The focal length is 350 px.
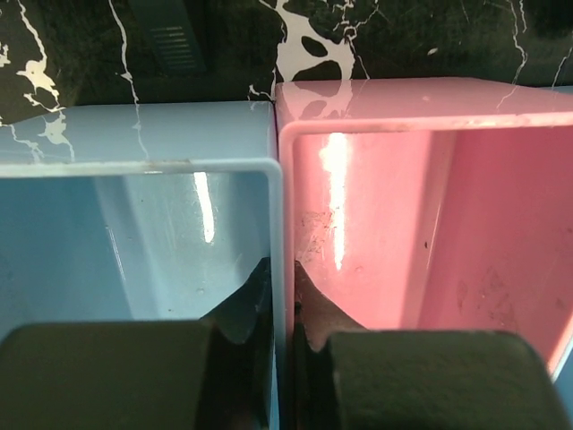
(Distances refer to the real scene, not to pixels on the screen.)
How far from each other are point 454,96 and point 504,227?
0.154 feet

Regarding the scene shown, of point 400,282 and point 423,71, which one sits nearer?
point 423,71

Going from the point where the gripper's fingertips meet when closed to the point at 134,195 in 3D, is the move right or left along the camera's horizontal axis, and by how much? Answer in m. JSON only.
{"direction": "left", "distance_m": 0.058}

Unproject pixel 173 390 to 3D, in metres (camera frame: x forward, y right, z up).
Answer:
(0.033, -0.011, -0.017)

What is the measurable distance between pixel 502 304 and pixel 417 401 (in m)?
0.10

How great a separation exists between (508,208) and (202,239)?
11.2 centimetres

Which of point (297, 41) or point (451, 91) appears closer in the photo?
point (451, 91)

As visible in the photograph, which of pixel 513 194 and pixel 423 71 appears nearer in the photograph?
pixel 513 194

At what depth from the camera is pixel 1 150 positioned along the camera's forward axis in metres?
0.07

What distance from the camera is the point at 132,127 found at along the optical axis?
0.09 metres

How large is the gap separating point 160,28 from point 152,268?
9.9cm

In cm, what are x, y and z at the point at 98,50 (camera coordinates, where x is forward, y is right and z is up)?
(11.4, -6.3, 5.5)

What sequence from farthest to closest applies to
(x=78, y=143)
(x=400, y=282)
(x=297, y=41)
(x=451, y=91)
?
(x=400, y=282) > (x=297, y=41) > (x=451, y=91) > (x=78, y=143)

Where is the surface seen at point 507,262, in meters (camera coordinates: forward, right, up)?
(0.109, 0.069, -0.014)

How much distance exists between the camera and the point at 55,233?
0.363ft

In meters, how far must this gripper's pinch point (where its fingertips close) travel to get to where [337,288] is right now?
0.03

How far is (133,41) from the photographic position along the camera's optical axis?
11.4 cm

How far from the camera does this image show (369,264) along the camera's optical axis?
159mm

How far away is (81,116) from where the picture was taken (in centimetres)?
10.5

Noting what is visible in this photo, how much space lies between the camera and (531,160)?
0.316 ft

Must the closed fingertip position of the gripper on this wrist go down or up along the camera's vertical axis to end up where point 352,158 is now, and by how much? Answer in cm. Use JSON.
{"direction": "up", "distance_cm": 4.3}

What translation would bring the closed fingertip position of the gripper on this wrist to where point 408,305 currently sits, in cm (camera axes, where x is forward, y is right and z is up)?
(2.2, 6.2, -2.4)

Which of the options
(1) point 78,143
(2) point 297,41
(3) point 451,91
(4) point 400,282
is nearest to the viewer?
(1) point 78,143

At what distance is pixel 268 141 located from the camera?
73 mm

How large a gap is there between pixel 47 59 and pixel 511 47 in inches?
6.39

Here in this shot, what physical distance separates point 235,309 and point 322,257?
73 millimetres

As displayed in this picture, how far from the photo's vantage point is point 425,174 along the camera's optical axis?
0.14 meters
